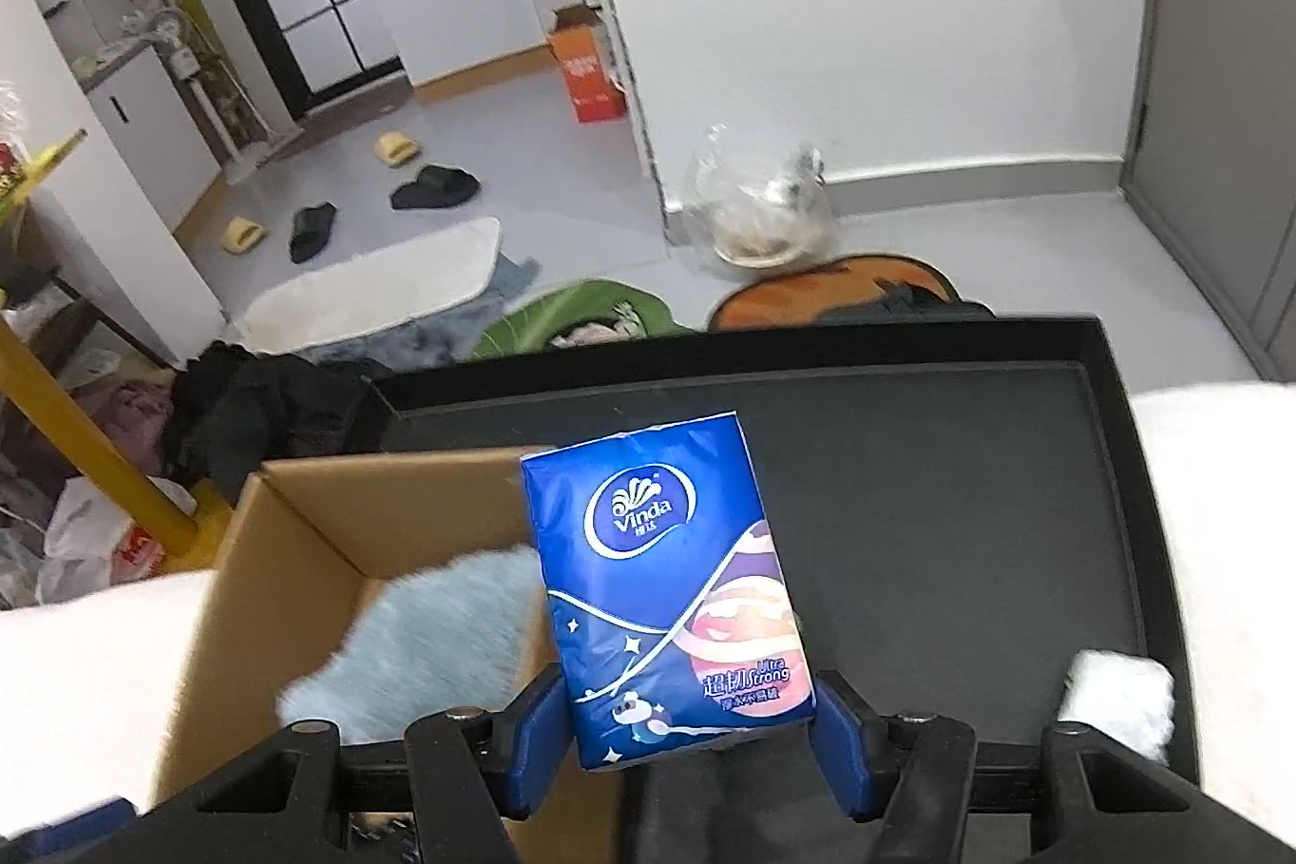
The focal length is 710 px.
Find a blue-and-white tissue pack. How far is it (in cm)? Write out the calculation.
Location: (676, 638)
Edge pixels: (627, 434), (701, 741)
Size in the image = √((701 − 627)² + (741 − 434)²) = 316 px
True size ≈ 6.3 cm
Depth = focal length × true size ÷ size in the image = 710 × 6.3 ÷ 316 = 14.2 cm
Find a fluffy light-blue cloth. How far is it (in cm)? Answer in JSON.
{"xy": [438, 642], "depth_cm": 24.1}
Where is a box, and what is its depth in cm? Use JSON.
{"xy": [597, 101], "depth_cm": 153.5}
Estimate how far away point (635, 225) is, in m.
1.29
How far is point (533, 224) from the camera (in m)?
1.36
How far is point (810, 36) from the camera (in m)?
0.92
